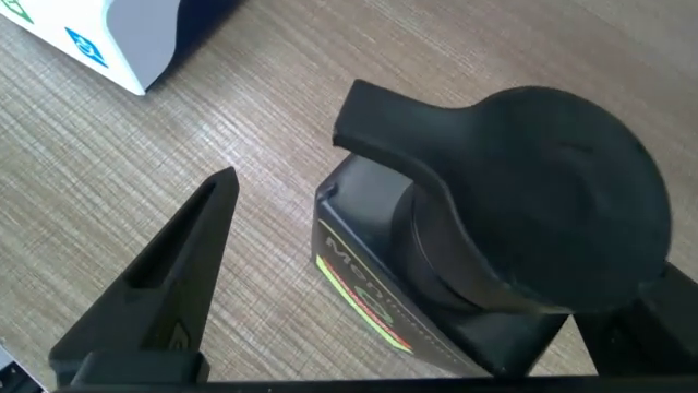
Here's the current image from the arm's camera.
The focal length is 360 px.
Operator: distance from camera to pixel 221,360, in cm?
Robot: Estimated at 15.7 centimeters.
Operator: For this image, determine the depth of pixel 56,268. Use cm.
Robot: Close to 16.1 centimeters.
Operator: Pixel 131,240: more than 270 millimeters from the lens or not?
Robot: no
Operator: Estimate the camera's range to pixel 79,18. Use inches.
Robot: Looks like 6.0 inches.
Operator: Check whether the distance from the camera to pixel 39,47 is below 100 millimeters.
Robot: no
